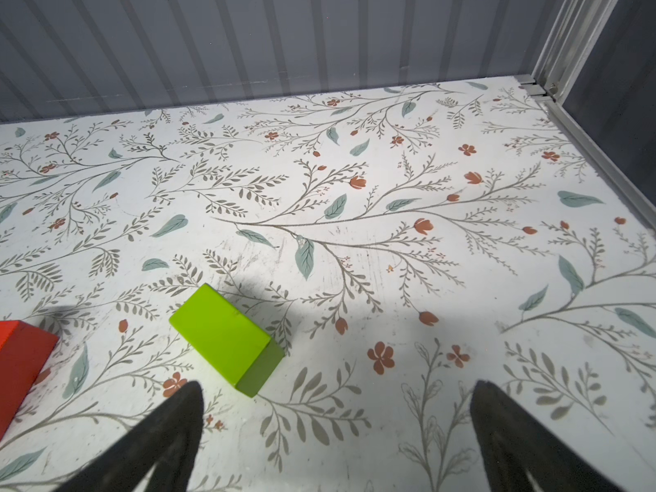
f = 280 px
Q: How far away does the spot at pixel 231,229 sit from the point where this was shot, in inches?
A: 9.8 in
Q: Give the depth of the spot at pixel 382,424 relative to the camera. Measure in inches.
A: 6.0 in
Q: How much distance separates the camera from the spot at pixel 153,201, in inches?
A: 11.1 in
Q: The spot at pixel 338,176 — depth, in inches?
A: 10.8 in
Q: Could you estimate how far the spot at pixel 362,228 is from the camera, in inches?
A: 9.2 in
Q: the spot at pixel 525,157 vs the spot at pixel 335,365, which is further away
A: The spot at pixel 525,157
